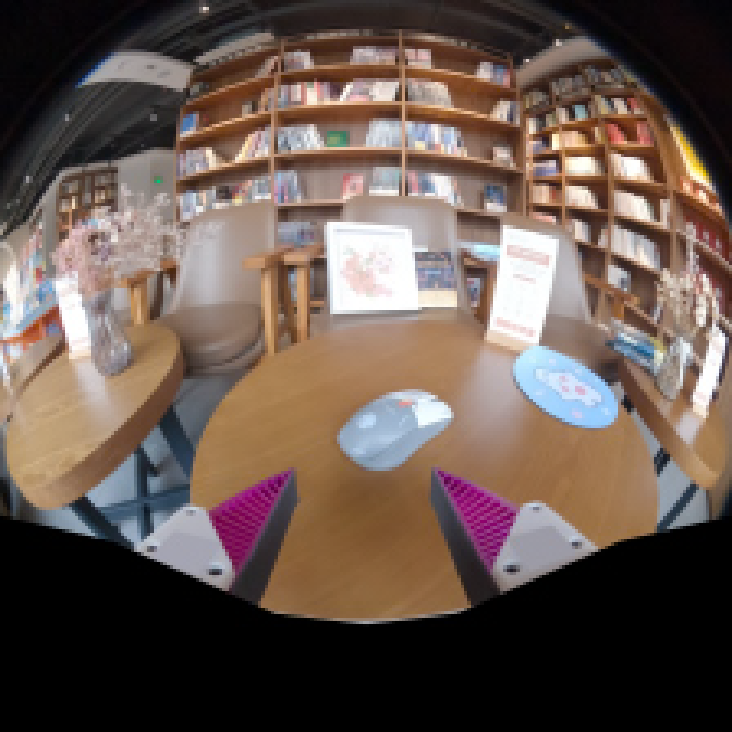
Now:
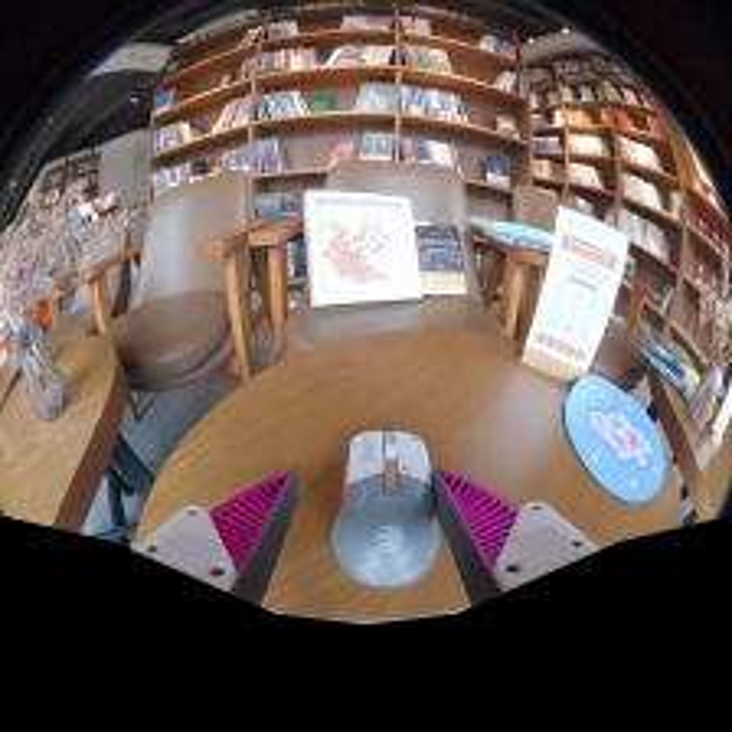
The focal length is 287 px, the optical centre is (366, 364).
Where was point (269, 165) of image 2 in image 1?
[289, 195]
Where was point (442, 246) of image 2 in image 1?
[438, 268]
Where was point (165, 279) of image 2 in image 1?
[200, 291]
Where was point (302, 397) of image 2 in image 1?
[329, 353]
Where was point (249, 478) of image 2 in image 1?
[295, 389]
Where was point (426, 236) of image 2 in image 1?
[424, 260]
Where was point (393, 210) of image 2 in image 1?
[397, 238]
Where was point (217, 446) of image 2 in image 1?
[272, 376]
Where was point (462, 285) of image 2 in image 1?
[454, 300]
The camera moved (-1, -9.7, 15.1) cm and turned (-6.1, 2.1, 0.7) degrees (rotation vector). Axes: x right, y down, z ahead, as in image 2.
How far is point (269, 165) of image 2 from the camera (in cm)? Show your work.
Same point in image 1: (289, 195)
Lens distortion: too large to triangulate
Estimated depth: about 133.1 cm
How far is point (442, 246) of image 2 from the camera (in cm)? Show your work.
Same point in image 1: (438, 268)
Lens distortion: too large to triangulate
Estimated depth: about 75.5 cm
